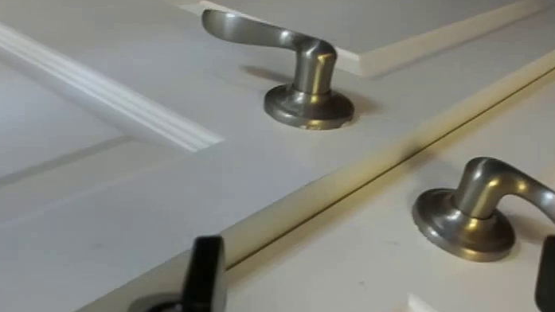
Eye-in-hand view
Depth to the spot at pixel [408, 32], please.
0.655 meters
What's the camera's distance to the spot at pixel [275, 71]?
0.499 meters
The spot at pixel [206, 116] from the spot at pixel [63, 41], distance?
0.180 meters
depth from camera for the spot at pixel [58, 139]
0.358 meters
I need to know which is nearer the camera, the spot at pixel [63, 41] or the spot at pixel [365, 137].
the spot at pixel [365, 137]
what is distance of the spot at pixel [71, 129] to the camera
0.373 meters
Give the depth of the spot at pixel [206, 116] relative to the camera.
0.406 meters
